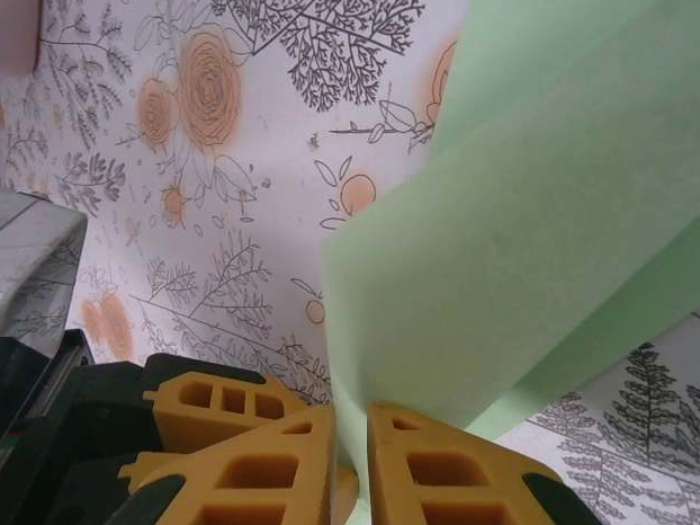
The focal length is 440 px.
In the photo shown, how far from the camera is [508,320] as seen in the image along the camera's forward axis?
0.296 ft

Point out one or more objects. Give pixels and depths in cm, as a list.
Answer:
- paper (529, 220): 8.4 cm

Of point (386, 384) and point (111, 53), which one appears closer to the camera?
point (386, 384)

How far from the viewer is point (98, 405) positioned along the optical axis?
124mm

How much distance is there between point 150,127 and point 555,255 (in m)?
0.175

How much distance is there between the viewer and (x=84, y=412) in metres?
0.124

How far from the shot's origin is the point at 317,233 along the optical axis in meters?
0.136

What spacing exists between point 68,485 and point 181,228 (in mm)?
109

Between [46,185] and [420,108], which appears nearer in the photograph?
[420,108]

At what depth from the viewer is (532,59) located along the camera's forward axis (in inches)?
3.45

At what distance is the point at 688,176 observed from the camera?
7.3 cm

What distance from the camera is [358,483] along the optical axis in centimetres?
13.5

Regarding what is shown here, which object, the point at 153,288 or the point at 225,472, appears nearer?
the point at 225,472

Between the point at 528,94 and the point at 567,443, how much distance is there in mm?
75

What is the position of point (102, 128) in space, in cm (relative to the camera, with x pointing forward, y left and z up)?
(22.4, 12.6, 6.8)

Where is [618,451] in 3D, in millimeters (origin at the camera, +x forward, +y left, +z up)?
(90, -55, -39)

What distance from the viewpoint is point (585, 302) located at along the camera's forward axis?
8.5 cm

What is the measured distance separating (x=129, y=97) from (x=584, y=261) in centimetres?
19.9
